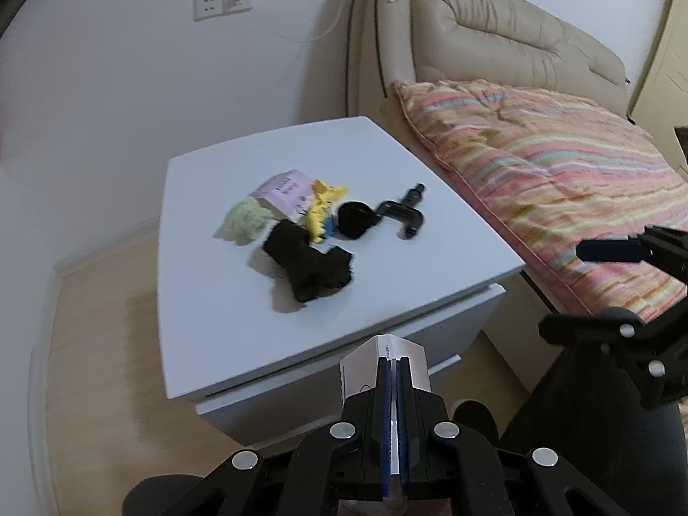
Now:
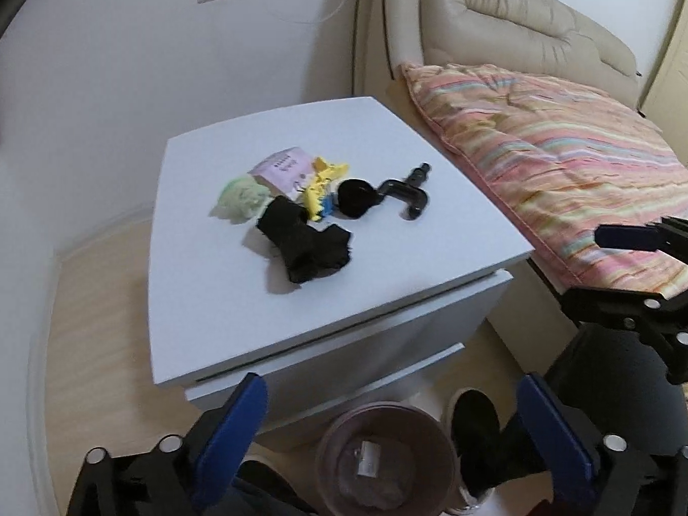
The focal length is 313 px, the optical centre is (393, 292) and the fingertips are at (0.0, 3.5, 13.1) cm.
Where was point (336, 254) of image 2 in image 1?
[339, 275]
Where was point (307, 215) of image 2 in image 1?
[310, 237]
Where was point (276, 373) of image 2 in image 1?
[285, 387]
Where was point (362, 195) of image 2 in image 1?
[360, 217]
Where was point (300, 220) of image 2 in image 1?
[304, 243]
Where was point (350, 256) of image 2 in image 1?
[351, 276]
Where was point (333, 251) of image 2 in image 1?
[336, 272]
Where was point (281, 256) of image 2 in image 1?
[287, 277]
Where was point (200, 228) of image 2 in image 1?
[206, 248]
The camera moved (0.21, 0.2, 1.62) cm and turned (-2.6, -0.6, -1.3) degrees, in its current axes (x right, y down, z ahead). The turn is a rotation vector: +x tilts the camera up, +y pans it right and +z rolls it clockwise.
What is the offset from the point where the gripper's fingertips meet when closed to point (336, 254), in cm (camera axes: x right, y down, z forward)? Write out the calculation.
In image 1: (339, 275)
Lens distortion: small
Corrected for the turn = (339, 275) rotated by (2.6, 0.6, 1.3) degrees = (343, 260)
Parallax in x = 343 − 336 = 7 px, too small to triangulate
Estimated depth ≈ 22.1 cm
Right of the camera = (x − centre x) × depth / focal length = (336 − 393) × 22.1 / 313 = -4.0 cm
Down from the camera = (y − centre y) × depth / focal length = (254 − 292) × 22.1 / 313 = -2.7 cm
From the fingertips = (right, down, depth) − fingertips = (-4.0, -2.7, 22.1) − (0.0, 3.5, 13.1) = (-4.0, -6.2, 9.0) cm
Is that point where the fingertips would close? no
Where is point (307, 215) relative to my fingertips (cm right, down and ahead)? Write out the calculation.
In image 1: (310, 237)
Lens distortion: small
Corrected for the turn = (310, 237) rotated by (2.6, 0.6, 1.3) degrees = (314, 221)
Parallax in x = 314 − 307 = 7 px, too small to triangulate
Estimated depth ≈ 24.0 cm
Right of the camera ≈ -6.9 cm
Down from the camera ≈ -6.2 cm
From the fingertips = (right, down, depth) − fingertips = (-6.9, -6.2, 24.0) − (0.0, 3.5, 13.1) = (-6.9, -9.7, 10.9) cm
Is that point where the fingertips would close? no
